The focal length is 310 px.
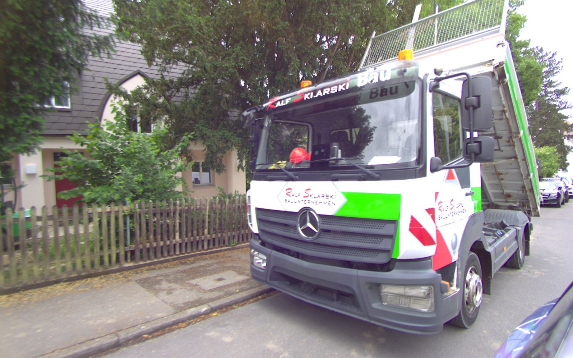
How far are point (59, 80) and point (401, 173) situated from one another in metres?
4.70

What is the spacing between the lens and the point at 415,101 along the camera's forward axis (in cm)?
386

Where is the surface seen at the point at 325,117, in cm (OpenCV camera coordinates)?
(60, -93, 480)

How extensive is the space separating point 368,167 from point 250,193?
5.47 ft

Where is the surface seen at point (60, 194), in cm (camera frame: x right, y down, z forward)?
(-391, 26, 525)

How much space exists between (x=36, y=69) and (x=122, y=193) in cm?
193

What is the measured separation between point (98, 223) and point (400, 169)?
4.18 metres

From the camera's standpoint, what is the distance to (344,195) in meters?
2.80

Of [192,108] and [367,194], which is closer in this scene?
[367,194]

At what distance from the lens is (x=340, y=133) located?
450cm

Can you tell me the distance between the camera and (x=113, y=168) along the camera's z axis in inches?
224

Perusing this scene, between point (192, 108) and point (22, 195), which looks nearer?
point (192, 108)

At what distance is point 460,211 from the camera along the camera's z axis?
6.67 m

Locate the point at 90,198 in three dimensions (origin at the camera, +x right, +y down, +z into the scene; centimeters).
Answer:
(-328, 32, 511)

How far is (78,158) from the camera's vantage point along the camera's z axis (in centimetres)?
600

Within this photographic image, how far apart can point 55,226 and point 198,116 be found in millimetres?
4399

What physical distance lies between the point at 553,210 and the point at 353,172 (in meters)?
17.1

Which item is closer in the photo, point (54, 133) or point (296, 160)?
point (296, 160)

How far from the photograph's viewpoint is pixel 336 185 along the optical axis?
2869 mm

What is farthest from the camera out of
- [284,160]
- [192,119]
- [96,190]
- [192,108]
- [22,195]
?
[22,195]

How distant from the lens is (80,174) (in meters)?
5.60

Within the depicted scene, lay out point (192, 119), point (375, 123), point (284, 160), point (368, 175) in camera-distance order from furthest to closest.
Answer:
point (192, 119) > point (375, 123) > point (284, 160) > point (368, 175)

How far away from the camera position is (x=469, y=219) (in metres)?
5.39
